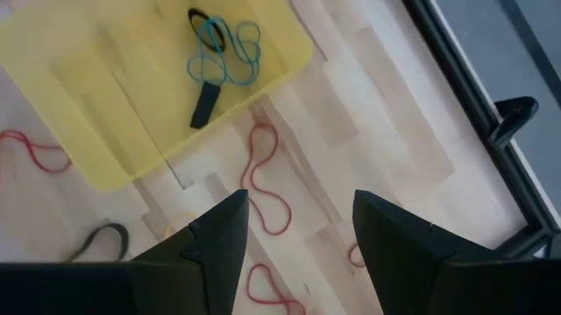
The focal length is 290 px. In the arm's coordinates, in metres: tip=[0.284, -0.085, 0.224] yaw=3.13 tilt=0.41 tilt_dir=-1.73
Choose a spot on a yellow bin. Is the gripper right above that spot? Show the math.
Yellow bin: pixel (96, 53)
Going straight down, the gripper lands at: (274, 182)
Error right in the picture ≈ -0.207 m
Error up in the picture ≈ 0.146 m
Picture right, in the arm's axes = (cos(yaw), sin(yaw)) = (cos(3.13), sin(3.13)) = (-1.000, 0.012)
Picture up, in the arm's axes = (-sin(yaw), cos(yaw)) = (-0.012, -1.000)
Move = error right * picture right + error up * picture up = -0.207 * (-1.000, 0.012) + 0.146 * (-0.012, -1.000) = (0.205, -0.148) m
Goal = tip + move = (0.284, -0.085) + (0.205, -0.148) = (0.489, -0.233) m
Distance to move = sqrt(0.205^2 + (-0.148)^2) = 0.253 m
Lined up (within 0.02 m)? 0.253 >= 0.02, so no
